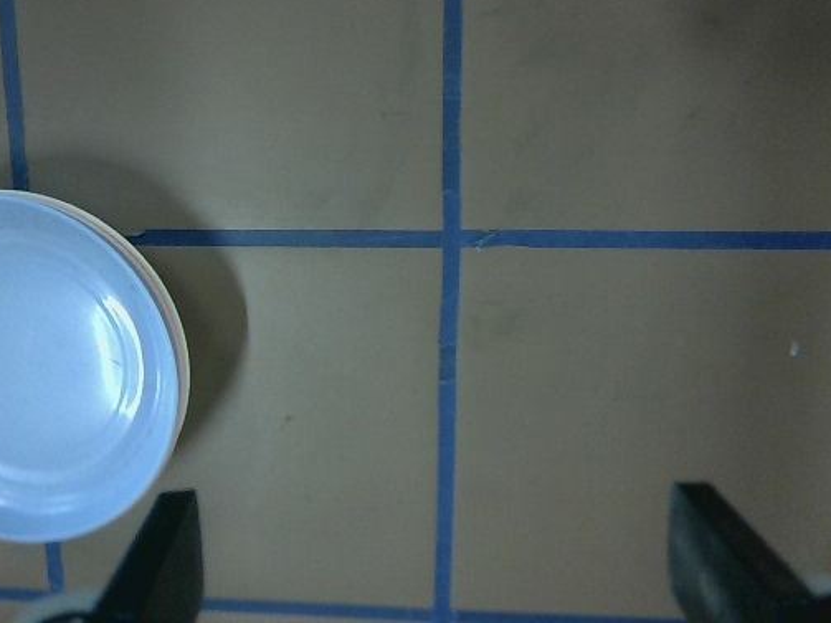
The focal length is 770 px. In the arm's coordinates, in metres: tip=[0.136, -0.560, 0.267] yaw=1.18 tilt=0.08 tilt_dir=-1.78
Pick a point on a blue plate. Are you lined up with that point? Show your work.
Blue plate: at (9, 357)
Spot straight below the gripper: (435, 266)
Gap right in the image ≈ -0.255 m
Gap up in the image ≈ -0.051 m
Image right, in the arm's axes = (cos(yaw), sin(yaw)) = (cos(1.18), sin(1.18)) = (0.381, 0.925)
Image up, in the arm's axes = (-sin(yaw), cos(yaw)) = (-0.925, 0.381)
Move = gap right * image right + gap up * image up = -0.255 * (0.381, 0.925) + (-0.051) * (-0.925, 0.381) = (-0.050, -0.255) m
Target = tip + move = (0.136, -0.560) + (-0.050, -0.255) = (0.086, -0.815) m
Distance to move = sqrt((-0.050)^2 + (-0.255)^2) = 0.260 m
Lined up (within 0.02 m)? 0.260 >= 0.02, so no
